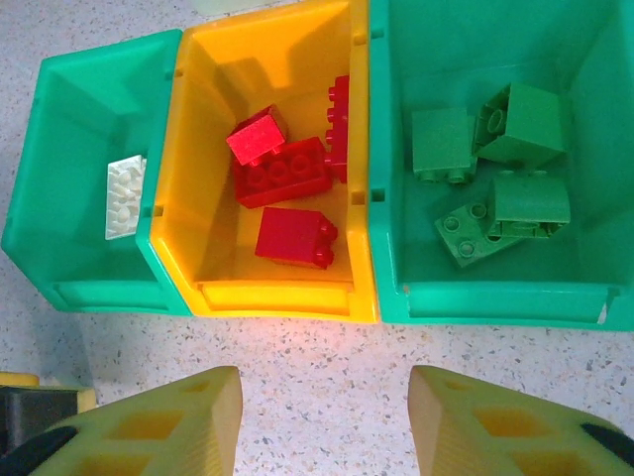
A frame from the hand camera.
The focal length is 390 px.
depth separation pixel <603, 364> to pixel <81, 261> (centimeters):
8
depth separation pixel <569, 314> to the orange-yellow bin at <212, 59> (centimeters):
7
depth separation pixel <345, 45> to pixel <236, 118> (centimeters):
5
camera depth of pixel <545, 53> (centimeters):
24
